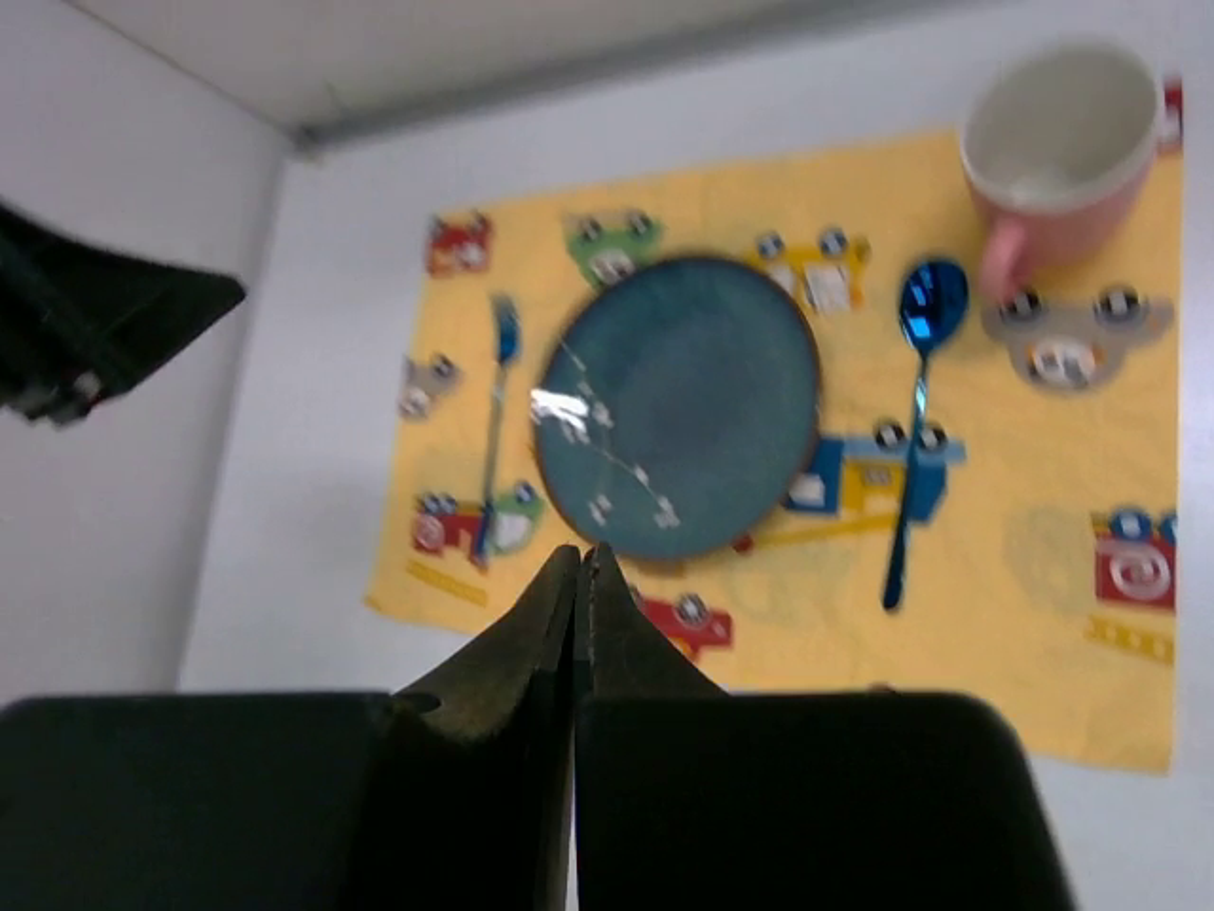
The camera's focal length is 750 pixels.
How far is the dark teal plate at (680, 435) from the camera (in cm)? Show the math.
True size ~ 20.7 cm
Opposite edges: (676, 259), (676, 558)
Size in pixels = 558 - 259 = 299 px
Depth = focal length * true size / size in pixels = 750 * 20.7 / 299 = 51.9 cm
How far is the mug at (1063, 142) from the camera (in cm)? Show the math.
True size ~ 10.2 cm
Opposite edges: (1051, 50), (1079, 259)
Size in pixels = sqrt((1079 - 1051)**2 + (259 - 50)**2) = 211 px
Depth = focal length * true size / size in pixels = 750 * 10.2 / 211 = 36.3 cm
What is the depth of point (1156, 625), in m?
0.369
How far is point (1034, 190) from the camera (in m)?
0.426
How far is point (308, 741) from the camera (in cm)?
3.2
